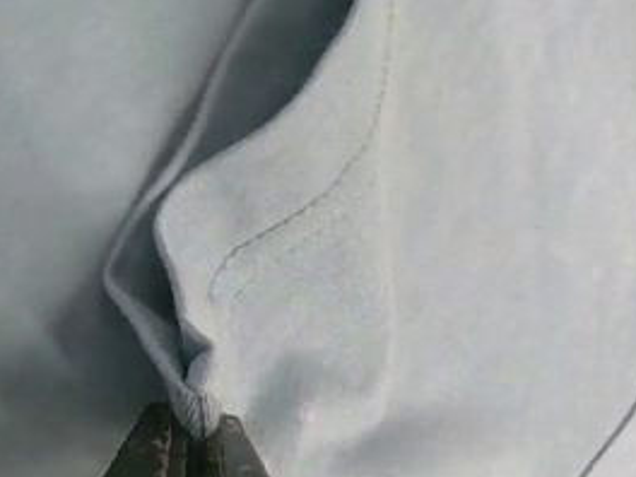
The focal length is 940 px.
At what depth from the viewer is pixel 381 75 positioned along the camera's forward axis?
0.175 m

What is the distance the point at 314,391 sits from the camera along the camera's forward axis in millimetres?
170

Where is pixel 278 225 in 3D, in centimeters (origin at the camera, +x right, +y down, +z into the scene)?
(-0.7, -0.2, 16.1)

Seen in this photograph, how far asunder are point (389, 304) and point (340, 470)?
34 millimetres

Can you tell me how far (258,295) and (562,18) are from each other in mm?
103

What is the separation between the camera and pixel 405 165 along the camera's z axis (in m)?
0.186

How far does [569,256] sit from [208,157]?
0.117m

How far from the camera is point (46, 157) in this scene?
12.9 centimetres

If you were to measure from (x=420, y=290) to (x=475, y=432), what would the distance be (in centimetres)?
4.2

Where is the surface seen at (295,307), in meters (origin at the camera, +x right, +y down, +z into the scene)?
(-0.004, 0.012, 0.165)

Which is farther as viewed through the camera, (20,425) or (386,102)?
(386,102)

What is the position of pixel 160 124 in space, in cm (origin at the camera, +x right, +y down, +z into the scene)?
(-2.4, -1.7, 14.1)

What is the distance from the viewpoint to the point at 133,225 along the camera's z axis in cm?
14.0

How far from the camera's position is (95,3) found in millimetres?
131

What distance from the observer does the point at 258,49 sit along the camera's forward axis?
0.154 metres

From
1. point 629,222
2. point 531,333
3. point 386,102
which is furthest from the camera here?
point 629,222

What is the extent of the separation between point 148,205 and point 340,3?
0.052m

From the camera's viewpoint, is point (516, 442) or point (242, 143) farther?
point (516, 442)

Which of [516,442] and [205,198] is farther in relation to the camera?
[516,442]

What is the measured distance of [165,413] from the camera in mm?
138

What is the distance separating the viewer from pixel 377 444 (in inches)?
7.44

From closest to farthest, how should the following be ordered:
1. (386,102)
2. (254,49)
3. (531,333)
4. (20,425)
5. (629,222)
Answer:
1. (20,425)
2. (254,49)
3. (386,102)
4. (531,333)
5. (629,222)

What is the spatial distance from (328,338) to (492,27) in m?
0.074
